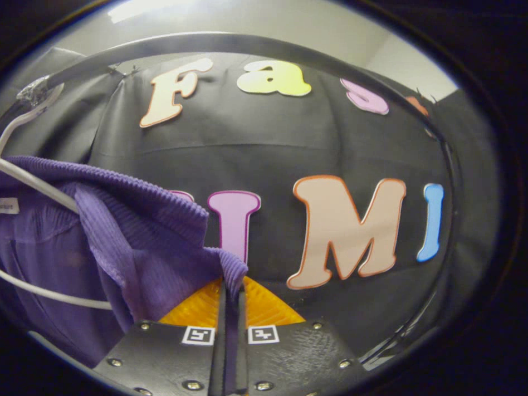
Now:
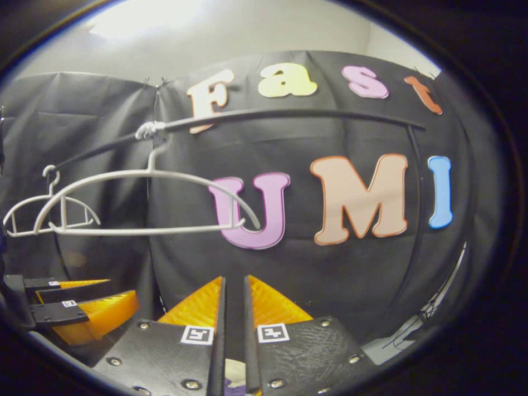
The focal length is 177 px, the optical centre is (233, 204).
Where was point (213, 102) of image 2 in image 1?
[177, 91]
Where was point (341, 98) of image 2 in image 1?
[338, 106]
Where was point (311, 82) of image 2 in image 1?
[305, 83]
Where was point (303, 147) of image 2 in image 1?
[286, 160]
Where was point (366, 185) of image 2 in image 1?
[360, 216]
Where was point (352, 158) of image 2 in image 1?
[346, 180]
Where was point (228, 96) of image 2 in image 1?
[198, 86]
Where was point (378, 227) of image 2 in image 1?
[366, 265]
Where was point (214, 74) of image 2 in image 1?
[190, 62]
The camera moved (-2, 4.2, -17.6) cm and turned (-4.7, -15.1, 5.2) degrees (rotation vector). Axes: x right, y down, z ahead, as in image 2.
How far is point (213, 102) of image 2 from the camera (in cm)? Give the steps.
In image 1: (177, 91)
Lens distortion: too large to triangulate
Depth by eye: about 65.9 cm
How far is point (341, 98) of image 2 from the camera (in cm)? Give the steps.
In image 1: (338, 106)
Lens distortion: too large to triangulate
Depth by eye: about 45.8 cm
